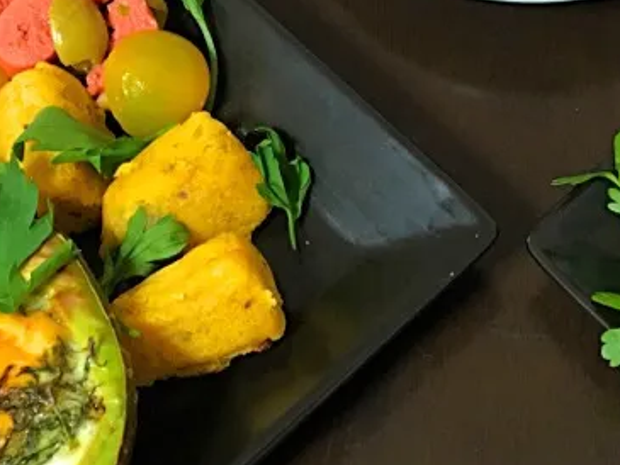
the sweet potato nugget at (201, 311) size along longest axis (centimeters): 4.3
true width of the yellow potato cube at (189, 184) (centimeters): 4.4
the sweet potato nugget at (201, 311) width across (centimeters): 3.0
the sweet potato nugget at (201, 311) distance to camera (centimeters): 51.8
